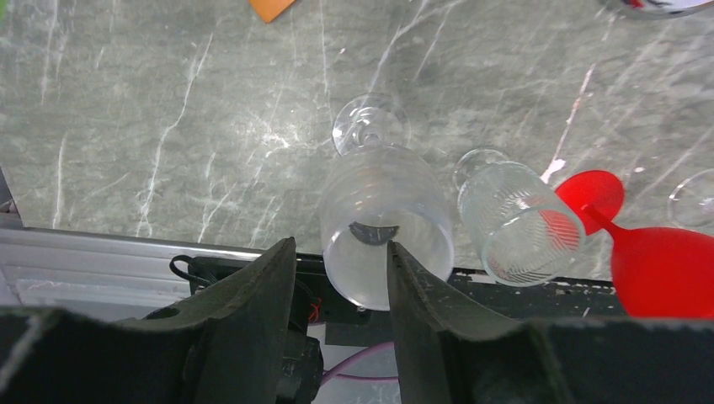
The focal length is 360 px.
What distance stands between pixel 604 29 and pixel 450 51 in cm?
12.0

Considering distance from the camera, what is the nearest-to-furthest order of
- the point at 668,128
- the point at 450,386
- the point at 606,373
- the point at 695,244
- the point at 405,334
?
the point at 606,373 → the point at 450,386 → the point at 405,334 → the point at 695,244 → the point at 668,128

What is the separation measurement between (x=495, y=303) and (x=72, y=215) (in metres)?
0.46

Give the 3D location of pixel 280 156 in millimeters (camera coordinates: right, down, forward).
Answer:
(-68, -43, 328)

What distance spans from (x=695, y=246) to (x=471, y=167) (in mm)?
164

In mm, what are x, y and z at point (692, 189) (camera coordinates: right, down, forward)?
(326, -14, 349)

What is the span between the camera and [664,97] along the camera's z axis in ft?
1.00

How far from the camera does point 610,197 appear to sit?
0.35m

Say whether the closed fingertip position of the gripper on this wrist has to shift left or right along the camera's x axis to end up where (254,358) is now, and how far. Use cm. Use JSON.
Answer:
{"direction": "left", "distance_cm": 2.1}

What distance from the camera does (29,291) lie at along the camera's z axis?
399 mm

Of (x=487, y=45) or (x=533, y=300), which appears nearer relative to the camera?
(x=487, y=45)

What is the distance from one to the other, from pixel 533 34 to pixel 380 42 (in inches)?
4.66

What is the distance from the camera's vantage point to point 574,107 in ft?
1.01

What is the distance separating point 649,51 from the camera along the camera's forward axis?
11.28 inches

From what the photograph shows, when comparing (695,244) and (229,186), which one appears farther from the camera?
(229,186)

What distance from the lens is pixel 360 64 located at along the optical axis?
0.950 feet

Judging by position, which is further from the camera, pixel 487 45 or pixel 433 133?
pixel 433 133

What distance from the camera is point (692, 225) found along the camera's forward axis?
369 mm

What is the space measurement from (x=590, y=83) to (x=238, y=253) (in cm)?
36.1

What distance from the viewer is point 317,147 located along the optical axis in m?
0.32

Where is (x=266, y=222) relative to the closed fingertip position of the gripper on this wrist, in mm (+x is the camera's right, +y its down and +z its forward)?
(-83, 1, 214)

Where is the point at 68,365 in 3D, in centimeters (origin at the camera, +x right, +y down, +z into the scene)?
(-3.1, 1.7, 3.8)

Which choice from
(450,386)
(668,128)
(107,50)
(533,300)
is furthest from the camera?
(533,300)

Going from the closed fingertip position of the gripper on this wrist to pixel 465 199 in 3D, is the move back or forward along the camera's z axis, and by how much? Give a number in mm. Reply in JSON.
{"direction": "forward", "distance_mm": 136}

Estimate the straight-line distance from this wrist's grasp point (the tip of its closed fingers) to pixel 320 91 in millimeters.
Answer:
188

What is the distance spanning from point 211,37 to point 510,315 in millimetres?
420

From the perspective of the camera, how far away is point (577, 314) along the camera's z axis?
0.43m
